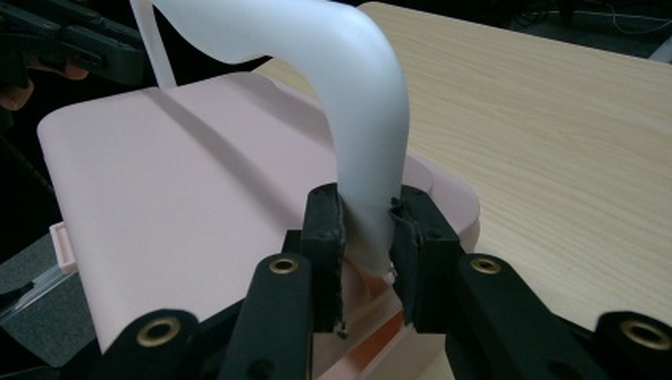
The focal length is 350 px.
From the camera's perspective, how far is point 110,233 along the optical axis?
4.44 inches

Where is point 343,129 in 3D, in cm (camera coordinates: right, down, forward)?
(0.2, -1.4, 8.3)

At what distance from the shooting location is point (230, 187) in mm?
139

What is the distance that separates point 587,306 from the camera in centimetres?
25.3

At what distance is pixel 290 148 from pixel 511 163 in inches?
10.64

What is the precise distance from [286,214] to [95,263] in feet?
0.188

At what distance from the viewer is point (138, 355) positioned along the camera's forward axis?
1.99 inches

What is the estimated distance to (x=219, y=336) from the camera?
0.201 ft

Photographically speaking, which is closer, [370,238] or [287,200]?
[370,238]

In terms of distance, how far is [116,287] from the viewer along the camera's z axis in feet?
0.303

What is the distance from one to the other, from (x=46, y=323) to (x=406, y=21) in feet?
4.438

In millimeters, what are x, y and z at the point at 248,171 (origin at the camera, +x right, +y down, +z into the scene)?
(-39, -8, 153)

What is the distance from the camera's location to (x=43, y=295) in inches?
45.56

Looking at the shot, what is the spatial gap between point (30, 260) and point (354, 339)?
1.646m

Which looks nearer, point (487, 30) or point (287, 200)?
point (287, 200)

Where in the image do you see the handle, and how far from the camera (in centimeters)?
[368, 170], 8.5 centimeters

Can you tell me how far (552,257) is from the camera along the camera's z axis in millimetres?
282
